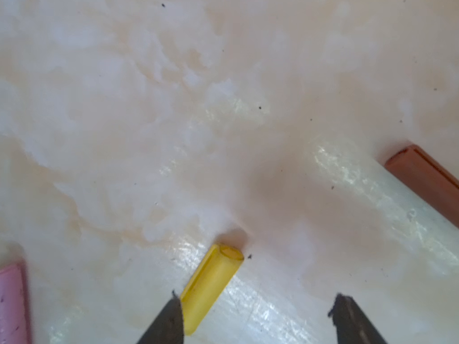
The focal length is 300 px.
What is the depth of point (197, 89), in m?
0.130
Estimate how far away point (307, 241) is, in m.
0.131
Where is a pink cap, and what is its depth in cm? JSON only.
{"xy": [8, 329], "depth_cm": 14.1}
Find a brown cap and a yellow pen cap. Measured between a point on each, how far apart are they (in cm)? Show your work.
Brown cap: at (438, 189), depth: about 11.6 cm
Yellow pen cap: at (210, 286), depth: about 12.8 cm
Gap in the image plane: about 9.8 cm
Depth gap = 12.8 - 11.6 = 1.2 cm
Straight-line distance = sqrt(gap in the image plane^2 + depth gap^2) = sqrt(9.8^2 + 1.2^2) = 9.9 cm
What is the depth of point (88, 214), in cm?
14.1
